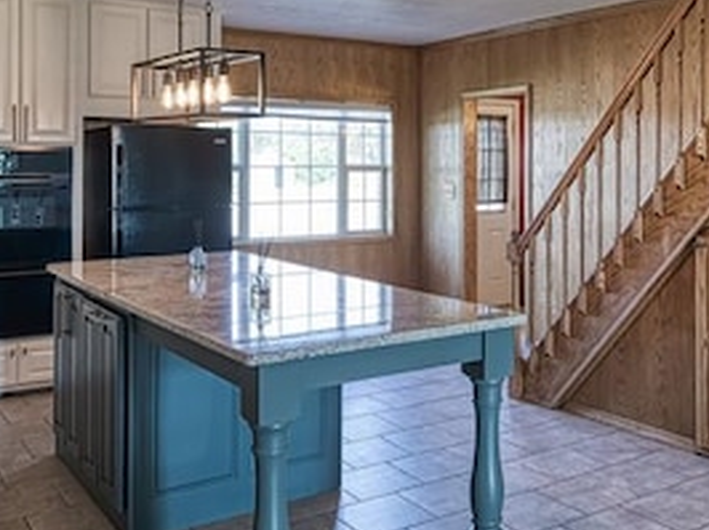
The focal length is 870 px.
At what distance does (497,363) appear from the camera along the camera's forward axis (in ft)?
9.74

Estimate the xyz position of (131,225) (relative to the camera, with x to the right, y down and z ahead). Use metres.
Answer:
(-1.34, -0.26, 5.23)

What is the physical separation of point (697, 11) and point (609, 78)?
1738mm

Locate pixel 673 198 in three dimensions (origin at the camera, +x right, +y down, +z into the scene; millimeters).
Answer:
(1606, -352, 4420)

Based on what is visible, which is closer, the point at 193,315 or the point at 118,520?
the point at 193,315

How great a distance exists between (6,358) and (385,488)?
2.63m

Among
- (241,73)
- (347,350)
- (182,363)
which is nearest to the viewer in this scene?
(347,350)

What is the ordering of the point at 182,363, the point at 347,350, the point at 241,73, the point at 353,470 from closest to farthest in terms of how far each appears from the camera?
the point at 347,350
the point at 182,363
the point at 353,470
the point at 241,73

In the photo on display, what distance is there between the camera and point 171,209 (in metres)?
5.39

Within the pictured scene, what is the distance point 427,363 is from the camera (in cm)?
281

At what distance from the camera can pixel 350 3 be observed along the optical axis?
5.74 meters

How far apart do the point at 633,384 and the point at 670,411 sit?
246mm

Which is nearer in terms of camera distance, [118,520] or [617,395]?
[118,520]

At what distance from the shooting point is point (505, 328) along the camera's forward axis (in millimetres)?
2966

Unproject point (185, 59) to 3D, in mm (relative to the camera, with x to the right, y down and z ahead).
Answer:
(-781, -950, 3899)

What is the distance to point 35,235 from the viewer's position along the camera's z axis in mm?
5278

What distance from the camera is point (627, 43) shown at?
236 inches

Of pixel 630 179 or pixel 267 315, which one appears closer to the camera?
pixel 267 315

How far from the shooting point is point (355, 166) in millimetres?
7643

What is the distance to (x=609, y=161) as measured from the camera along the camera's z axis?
6142 mm

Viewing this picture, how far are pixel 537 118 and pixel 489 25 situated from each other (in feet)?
2.70

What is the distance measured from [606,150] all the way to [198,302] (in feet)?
12.9

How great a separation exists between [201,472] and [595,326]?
2.34m
